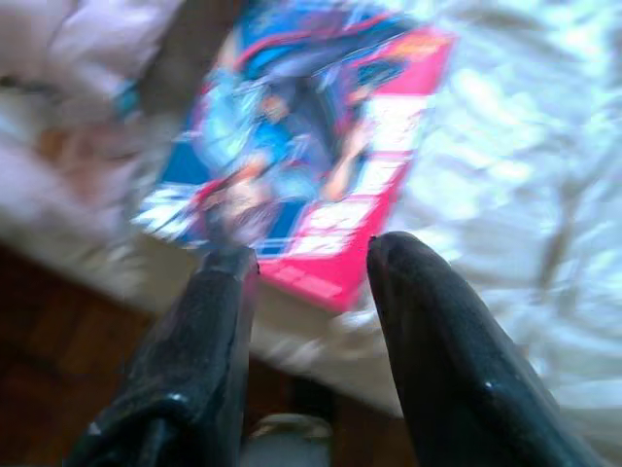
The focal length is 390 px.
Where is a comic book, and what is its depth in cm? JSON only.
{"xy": [294, 151], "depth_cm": 25.5}
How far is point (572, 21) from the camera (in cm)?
27.8
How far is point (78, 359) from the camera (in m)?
0.867
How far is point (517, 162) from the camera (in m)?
0.266
